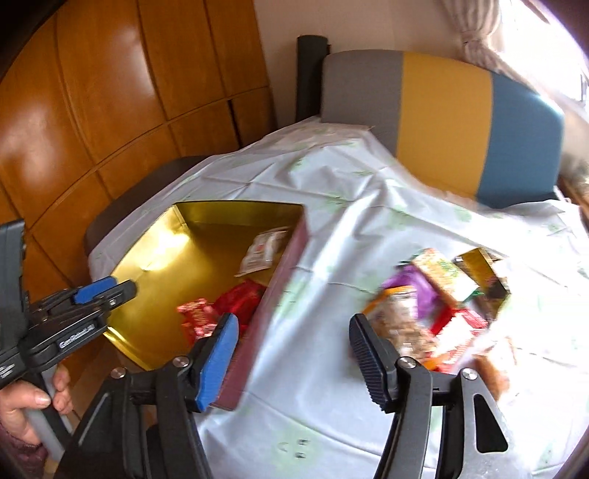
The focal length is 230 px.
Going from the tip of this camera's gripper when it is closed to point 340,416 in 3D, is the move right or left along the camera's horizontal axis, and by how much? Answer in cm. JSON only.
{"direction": "right", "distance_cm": 4.4}

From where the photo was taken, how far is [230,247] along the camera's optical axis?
0.354 meters

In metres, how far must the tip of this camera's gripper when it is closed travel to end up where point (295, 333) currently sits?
0.127

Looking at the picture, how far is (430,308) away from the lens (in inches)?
9.03

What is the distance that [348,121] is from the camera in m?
0.852

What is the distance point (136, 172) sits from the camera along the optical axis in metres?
0.765

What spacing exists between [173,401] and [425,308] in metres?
0.254

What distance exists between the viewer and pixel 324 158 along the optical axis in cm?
51.0

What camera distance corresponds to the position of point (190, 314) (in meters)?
0.233

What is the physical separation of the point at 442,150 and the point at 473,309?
2.479 feet

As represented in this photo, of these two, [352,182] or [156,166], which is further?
[156,166]

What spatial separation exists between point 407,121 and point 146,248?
0.966 meters

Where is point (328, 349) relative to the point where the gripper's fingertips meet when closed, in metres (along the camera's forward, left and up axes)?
(0.095, -0.037, -0.061)

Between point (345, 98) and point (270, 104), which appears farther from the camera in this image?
point (270, 104)

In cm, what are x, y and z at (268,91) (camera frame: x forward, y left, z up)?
(120.0, 16.4, 109.7)

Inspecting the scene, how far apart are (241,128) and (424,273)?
51.35 inches

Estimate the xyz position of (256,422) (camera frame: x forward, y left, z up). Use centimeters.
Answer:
(18.0, 3.7, -16.3)

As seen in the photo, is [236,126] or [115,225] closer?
[115,225]

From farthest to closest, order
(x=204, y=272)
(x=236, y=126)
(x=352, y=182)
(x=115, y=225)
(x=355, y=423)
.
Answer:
1. (x=236, y=126)
2. (x=115, y=225)
3. (x=352, y=182)
4. (x=204, y=272)
5. (x=355, y=423)

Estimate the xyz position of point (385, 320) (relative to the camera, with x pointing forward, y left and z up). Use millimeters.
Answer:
(203, -91, -62)

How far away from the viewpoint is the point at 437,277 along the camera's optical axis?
0.785 feet

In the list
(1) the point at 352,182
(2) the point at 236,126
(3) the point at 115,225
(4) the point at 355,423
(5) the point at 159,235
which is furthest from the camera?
(2) the point at 236,126

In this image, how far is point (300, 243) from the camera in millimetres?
298

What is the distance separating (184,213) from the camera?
1.358 feet

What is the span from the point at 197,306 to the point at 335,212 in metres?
0.264

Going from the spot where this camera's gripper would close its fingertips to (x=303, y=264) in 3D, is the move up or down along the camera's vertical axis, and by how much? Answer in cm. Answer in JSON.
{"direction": "up", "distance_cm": 2.7}

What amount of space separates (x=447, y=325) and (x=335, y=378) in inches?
5.58
